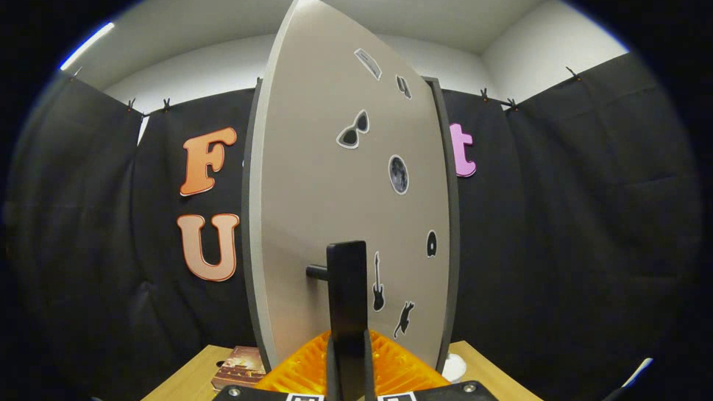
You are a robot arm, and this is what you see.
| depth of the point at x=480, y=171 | 94.0 centimetres. |
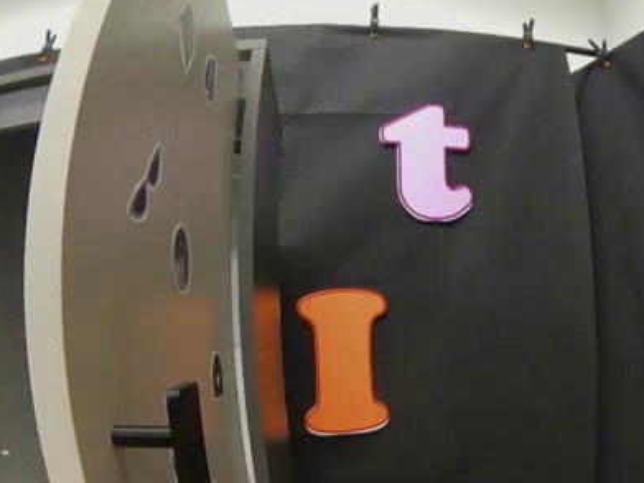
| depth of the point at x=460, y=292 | 100.2 centimetres. |
